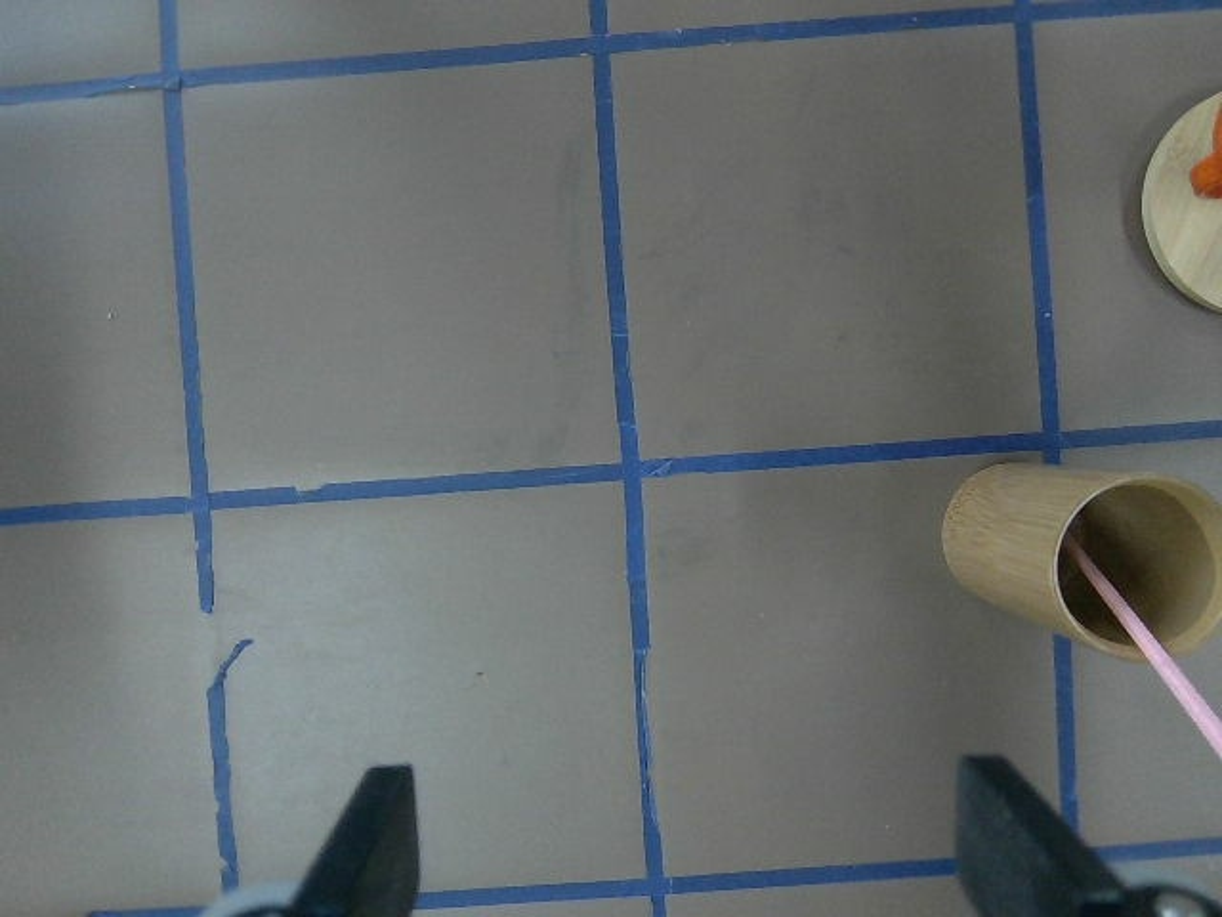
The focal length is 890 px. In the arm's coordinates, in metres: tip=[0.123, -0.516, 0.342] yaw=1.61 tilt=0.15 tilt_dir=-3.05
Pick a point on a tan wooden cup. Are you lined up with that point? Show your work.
Tan wooden cup: pixel (1148, 526)
Where the gripper would land: (645, 583)
Error right in the picture ≈ 0.239 m
Error up in the picture ≈ 0.029 m
Picture right, in the arm's axes = (cos(yaw), sin(yaw)) = (cos(1.61), sin(1.61)) = (-0.039, 0.999)
Picture up, in the arm's axes = (-sin(yaw), cos(yaw)) = (-0.999, -0.039)
Move = error right × picture right + error up × picture up = 0.239 × (-0.039, 0.999) + 0.029 × (-0.999, -0.039) = (-0.038, 0.238) m
Target = tip + move = (0.123, -0.516) + (-0.038, 0.238) = (0.085, -0.278) m
Distance to move = √((-0.038)² + 0.238²) = 0.241 m
Lined up (within 0.02 m)? 0.241 ≥ 0.02, so no
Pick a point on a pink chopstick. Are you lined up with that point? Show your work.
Pink chopstick: pixel (1173, 677)
Where the gripper would land: (645, 583)
Error right in the picture ≈ 0.211 m
Error up in the picture ≈ -0.029 m
Picture right, in the arm's axes = (cos(yaw), sin(yaw)) = (cos(1.61), sin(1.61)) = (-0.039, 0.999)
Picture up, in the arm's axes = (-sin(yaw), cos(yaw)) = (-0.999, -0.039)
Move = error right × picture right + error up × picture up = 0.211 × (-0.039, 0.999) + (-0.029) × (-0.999, -0.039) = (0.021, 0.212) m
Target = tip + move = (0.123, -0.516) + (0.021, 0.212) = (0.144, -0.304) m
Distance to move = √(0.021² + 0.212²) = 0.213 m
Lined up (within 0.02 m)? 0.213 ≥ 0.02, so no
